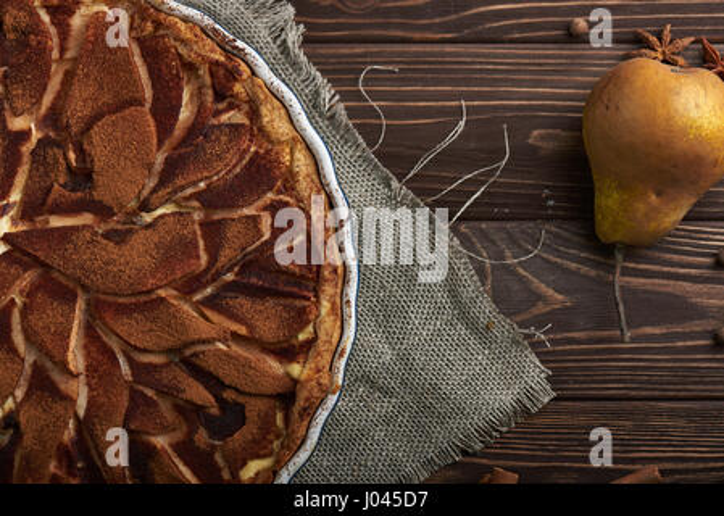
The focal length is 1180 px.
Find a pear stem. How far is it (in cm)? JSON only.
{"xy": [618, 292], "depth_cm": 56.4}
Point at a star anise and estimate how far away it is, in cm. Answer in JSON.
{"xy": [663, 47], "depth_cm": 55.6}
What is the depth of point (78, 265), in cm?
48.4
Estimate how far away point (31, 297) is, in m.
0.49
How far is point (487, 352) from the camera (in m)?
0.56
